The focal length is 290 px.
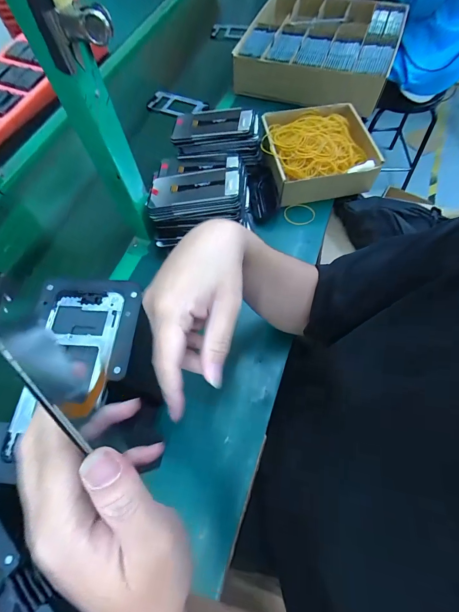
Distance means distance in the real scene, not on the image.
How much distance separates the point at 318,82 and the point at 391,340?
2.195 ft

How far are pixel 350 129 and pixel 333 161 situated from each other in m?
0.107

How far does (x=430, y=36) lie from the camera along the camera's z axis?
95.4cm

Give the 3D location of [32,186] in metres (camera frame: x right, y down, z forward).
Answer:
(-0.500, -0.303, 0.722)

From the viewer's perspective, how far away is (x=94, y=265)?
0.917 metres

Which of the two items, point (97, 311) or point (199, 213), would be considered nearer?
point (97, 311)

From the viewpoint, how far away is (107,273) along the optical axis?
953 mm

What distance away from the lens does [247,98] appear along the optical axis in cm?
73.8

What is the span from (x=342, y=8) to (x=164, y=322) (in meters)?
1.094

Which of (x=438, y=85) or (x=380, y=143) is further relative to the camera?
(x=380, y=143)

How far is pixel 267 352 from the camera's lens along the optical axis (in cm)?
45.7

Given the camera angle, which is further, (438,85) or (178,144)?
(438,85)

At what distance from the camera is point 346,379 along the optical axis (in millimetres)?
327

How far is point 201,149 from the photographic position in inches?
21.94

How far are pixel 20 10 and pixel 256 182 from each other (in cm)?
43.6

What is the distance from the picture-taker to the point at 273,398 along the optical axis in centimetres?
44.6

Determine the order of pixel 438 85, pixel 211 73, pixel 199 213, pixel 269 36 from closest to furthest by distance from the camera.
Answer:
pixel 199 213 < pixel 269 36 < pixel 211 73 < pixel 438 85

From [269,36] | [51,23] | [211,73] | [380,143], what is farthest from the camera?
[380,143]

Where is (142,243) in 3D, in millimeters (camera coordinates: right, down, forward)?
(-169, -121, 556)

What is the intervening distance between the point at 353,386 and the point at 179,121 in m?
0.570

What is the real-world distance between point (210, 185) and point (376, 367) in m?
0.366

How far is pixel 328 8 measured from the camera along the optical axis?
2.591 feet

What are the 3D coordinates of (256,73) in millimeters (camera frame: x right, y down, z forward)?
(63, -546, 667)
